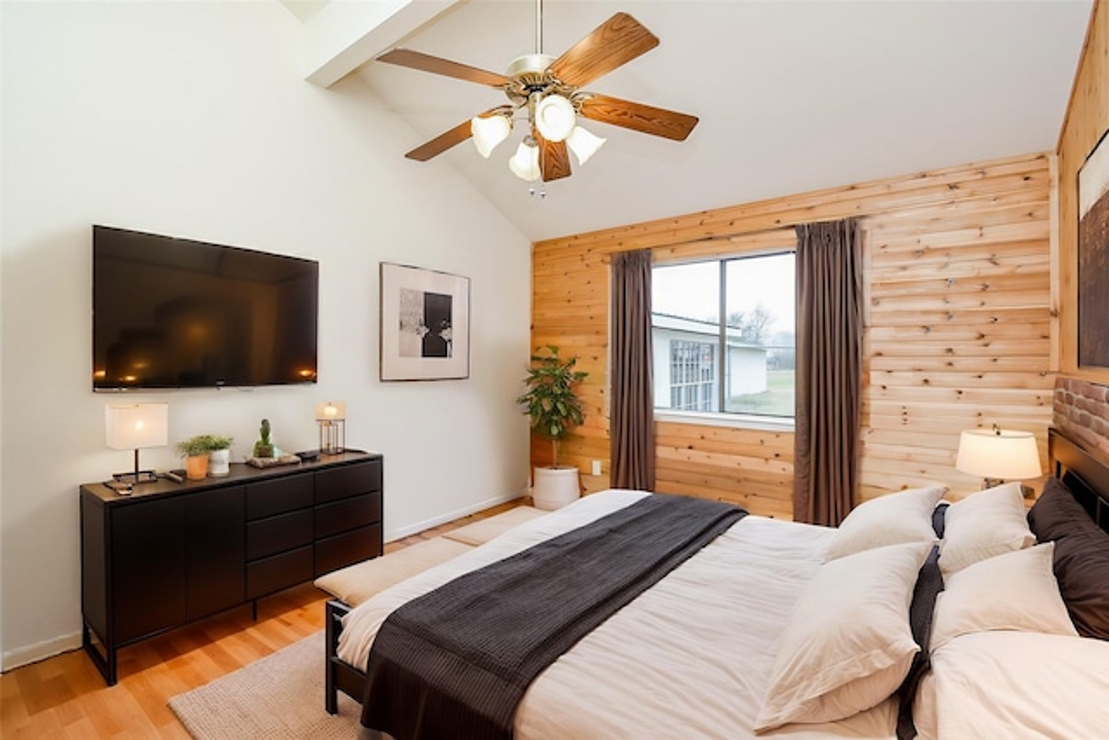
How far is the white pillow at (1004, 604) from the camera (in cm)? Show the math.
Edges: (930, 648), (1078, 633)
Actual size ≈ 38.0 cm
Apparent size = sqrt((1078 - 930)^2 + (648 - 633)^2) = 149 px
Focal length ≈ 530 px
Distance from the camera = focal length * actual size / apparent size = 530 * 38.0 / 149 = 135.2 cm
